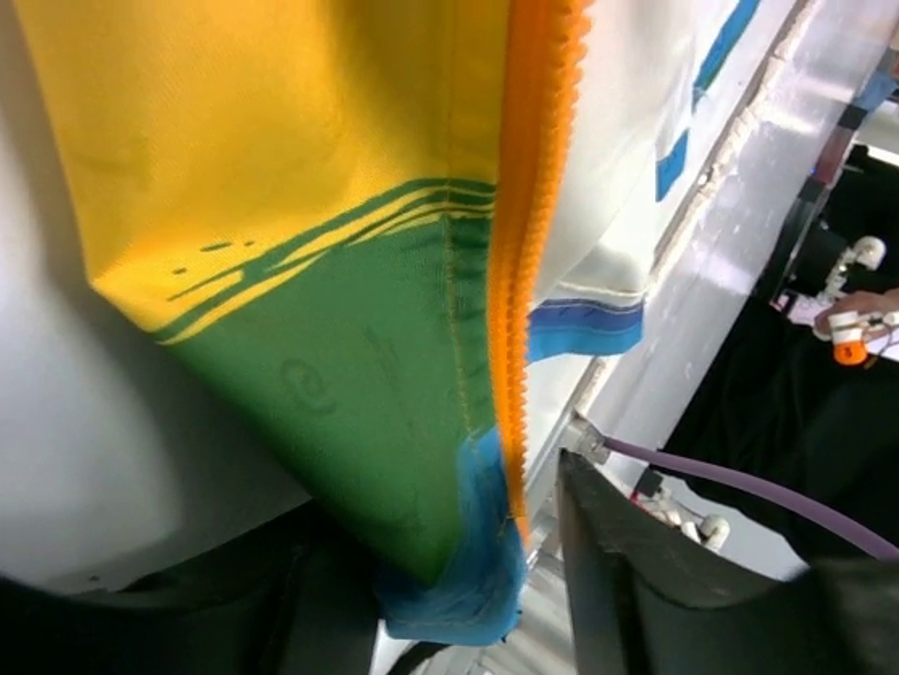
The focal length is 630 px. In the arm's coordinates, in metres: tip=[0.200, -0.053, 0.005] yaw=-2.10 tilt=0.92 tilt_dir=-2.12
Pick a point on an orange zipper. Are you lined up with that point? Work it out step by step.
Orange zipper: at (546, 28)
Where the gripper would land if lowered straight down: (418, 432)
Offset right in the image: about 0.003 m
Offset up in the image: about 0.099 m
Image right, in the arm's axes = (cos(yaw), sin(yaw)) = (cos(-2.10), sin(-2.10)) = (-0.505, -0.863)
Image up, in the arm's axes = (-sin(yaw), cos(yaw)) = (0.863, -0.505)
Move = offset right * image right + offset up * image up = 0.003 * (-0.505, -0.863) + 0.099 * (0.863, -0.505) = (0.084, -0.053) m
Target = tip + move = (0.200, -0.053) + (0.084, -0.053) = (0.284, -0.106) m
Length of the move = sqrt(0.084^2 + (-0.053)^2) = 0.099 m
Lined up (within 0.02 m)? 0.099 >= 0.02, so no
